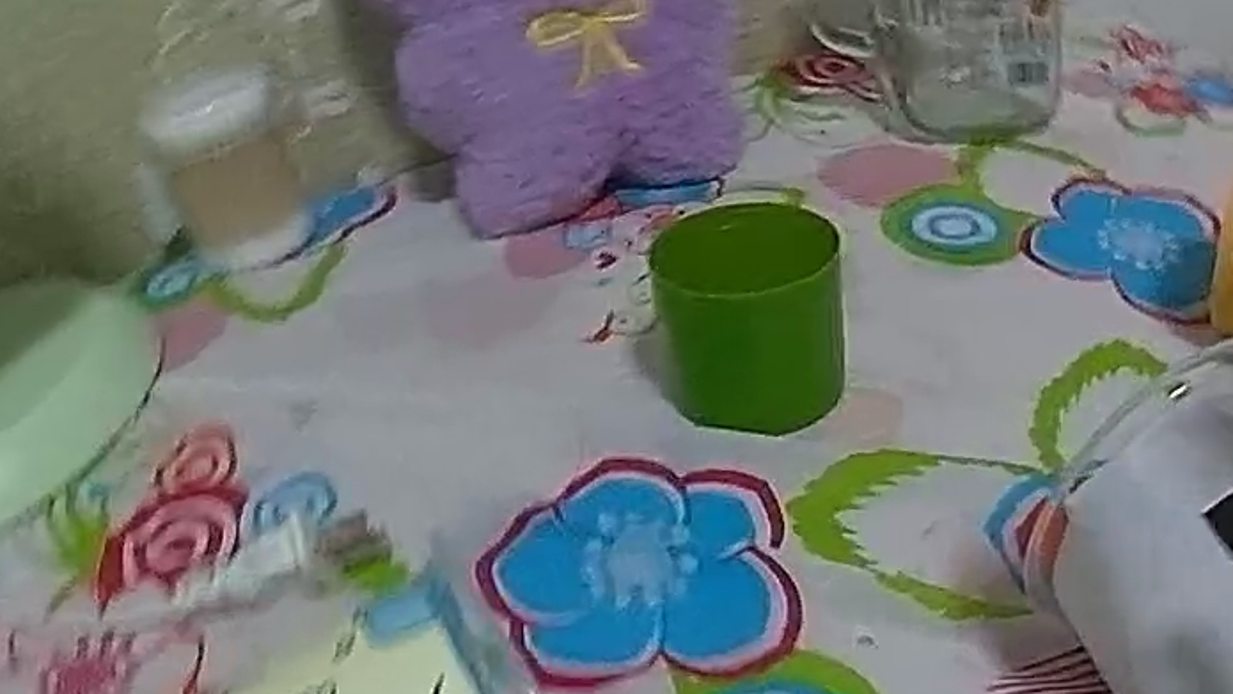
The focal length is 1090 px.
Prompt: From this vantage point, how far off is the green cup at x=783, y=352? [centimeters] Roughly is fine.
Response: 27

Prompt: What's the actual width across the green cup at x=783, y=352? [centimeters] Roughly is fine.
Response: 5

